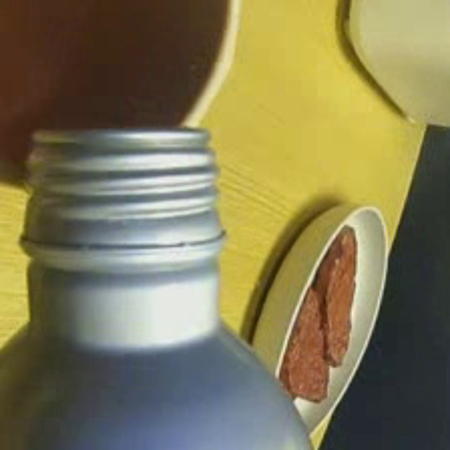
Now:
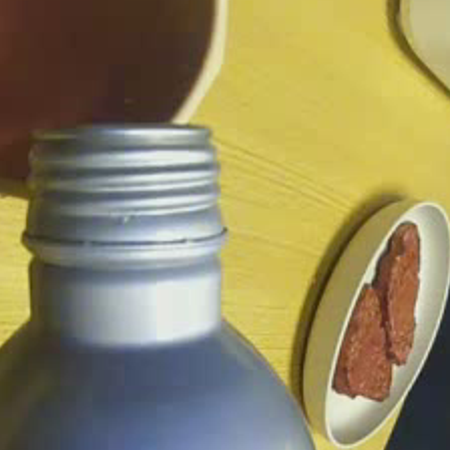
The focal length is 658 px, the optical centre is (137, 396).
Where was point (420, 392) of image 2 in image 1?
[354, 393]
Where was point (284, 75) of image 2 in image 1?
[237, 80]
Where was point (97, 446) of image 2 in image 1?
moved
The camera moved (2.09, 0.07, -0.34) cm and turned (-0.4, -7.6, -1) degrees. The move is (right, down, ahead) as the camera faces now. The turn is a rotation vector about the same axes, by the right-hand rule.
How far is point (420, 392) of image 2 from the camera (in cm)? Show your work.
In image 1: (354, 393)
Lens distortion: too large to triangulate
Depth by eye ~ 72.0 cm
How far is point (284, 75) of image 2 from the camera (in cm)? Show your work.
In image 1: (237, 80)
Lens distortion: too large to triangulate
Depth by eye ~ 31.2 cm
